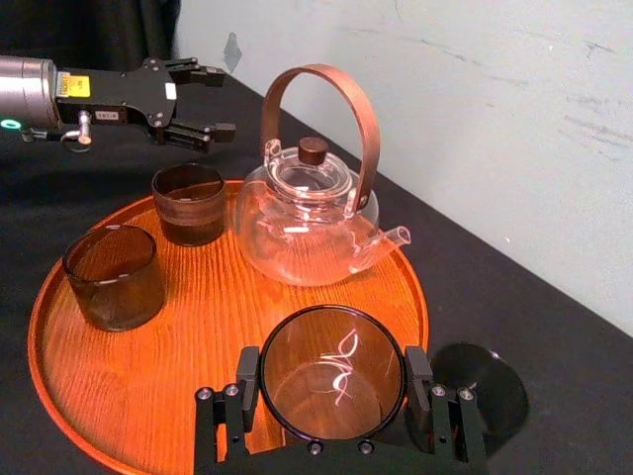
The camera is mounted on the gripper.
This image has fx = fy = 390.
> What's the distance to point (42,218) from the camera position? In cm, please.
~41.2 cm
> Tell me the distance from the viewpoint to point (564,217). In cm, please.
~40.1 cm
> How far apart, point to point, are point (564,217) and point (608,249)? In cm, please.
~5.0 cm
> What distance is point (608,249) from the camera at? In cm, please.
~37.9 cm
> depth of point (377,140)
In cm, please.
~30.1 cm
